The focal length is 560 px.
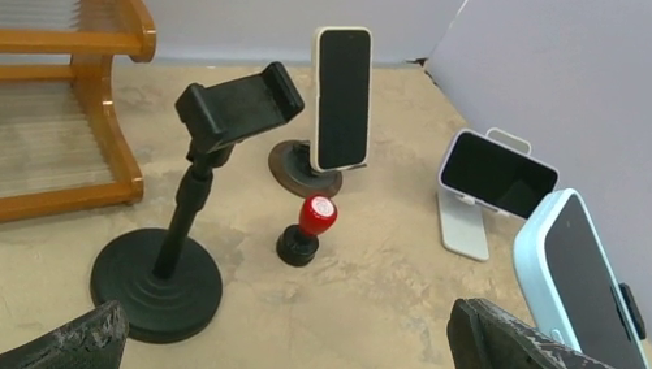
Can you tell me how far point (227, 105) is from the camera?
333mm

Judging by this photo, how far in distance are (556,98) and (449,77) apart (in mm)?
214

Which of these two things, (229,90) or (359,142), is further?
(359,142)

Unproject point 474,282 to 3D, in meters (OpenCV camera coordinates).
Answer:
(0.179, 0.119, 0.669)

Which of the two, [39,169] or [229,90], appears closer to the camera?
[229,90]

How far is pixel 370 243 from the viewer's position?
63.9 cm

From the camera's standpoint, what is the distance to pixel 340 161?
0.615 metres

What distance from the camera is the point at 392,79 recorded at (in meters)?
0.923

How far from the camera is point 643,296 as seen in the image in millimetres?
784

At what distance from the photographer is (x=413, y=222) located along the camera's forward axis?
27.38 inches

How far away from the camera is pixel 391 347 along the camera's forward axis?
550 mm

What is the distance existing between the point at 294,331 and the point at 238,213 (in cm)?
14.3

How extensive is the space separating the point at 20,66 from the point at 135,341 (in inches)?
12.45

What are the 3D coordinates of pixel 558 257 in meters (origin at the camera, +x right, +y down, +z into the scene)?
(0.084, 0.027, 0.200)

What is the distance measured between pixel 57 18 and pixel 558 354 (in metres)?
0.542

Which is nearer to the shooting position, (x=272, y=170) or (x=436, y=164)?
(x=272, y=170)

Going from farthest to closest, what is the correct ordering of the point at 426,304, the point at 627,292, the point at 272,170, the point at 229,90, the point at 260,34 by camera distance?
the point at 260,34
the point at 272,170
the point at 426,304
the point at 229,90
the point at 627,292

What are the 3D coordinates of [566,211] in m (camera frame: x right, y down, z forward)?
(0.096, 0.011, 0.221)

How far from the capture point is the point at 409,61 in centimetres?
103.4

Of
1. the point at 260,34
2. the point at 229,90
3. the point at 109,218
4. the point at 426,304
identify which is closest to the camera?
the point at 229,90

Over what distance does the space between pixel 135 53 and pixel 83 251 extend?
0.575 feet

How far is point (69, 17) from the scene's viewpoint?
1.726 ft

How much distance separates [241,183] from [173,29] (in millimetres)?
231
